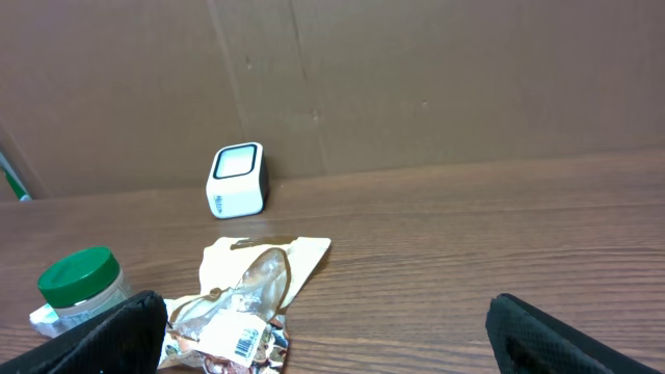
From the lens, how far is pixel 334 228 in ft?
1.588

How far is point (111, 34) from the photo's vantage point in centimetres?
63.3

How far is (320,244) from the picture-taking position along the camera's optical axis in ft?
1.379

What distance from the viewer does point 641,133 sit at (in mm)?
527

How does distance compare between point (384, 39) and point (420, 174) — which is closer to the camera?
point (384, 39)

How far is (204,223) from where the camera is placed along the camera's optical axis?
1.867 ft

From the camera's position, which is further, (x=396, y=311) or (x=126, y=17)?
(x=126, y=17)

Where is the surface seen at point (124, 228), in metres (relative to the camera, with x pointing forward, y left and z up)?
(0.608, 0.373, -0.077)

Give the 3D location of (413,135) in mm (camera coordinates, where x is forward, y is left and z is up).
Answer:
(601, -149, 89)

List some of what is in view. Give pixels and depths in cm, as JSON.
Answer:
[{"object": "barcode label", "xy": [244, 338], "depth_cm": 28.7}]

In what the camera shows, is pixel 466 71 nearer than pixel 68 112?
Yes

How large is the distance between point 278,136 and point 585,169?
1.688 feet

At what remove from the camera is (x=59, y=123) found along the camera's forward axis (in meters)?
0.761

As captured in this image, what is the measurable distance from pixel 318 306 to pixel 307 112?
1.237 ft

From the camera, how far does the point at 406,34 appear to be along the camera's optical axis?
53.0cm

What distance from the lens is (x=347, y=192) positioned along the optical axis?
58.1 centimetres

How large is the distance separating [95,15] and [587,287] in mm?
854

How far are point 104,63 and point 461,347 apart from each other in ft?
2.553
